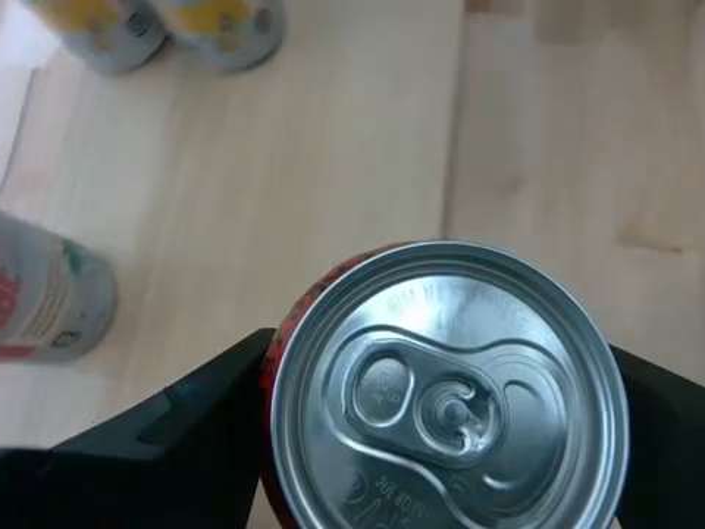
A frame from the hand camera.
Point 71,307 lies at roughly 0.194 m from the camera.
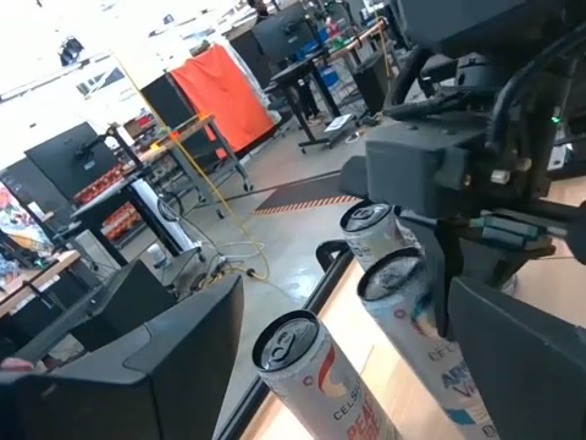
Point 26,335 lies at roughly 2.627 m from the camera.
